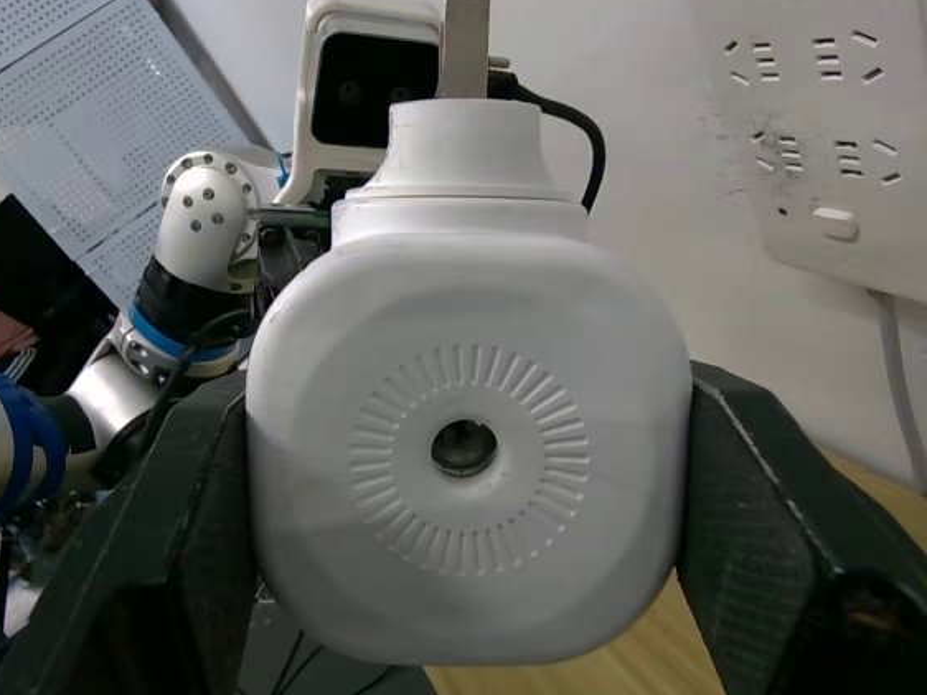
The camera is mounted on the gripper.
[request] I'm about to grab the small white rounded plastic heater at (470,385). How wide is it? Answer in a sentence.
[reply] A gripper closing on the small white rounded plastic heater at (470,385) needs an opening of about 0.055 m.
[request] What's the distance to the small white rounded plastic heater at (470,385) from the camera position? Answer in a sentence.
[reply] Relative to the camera, the small white rounded plastic heater at (470,385) sits at a depth of 0.079 m.
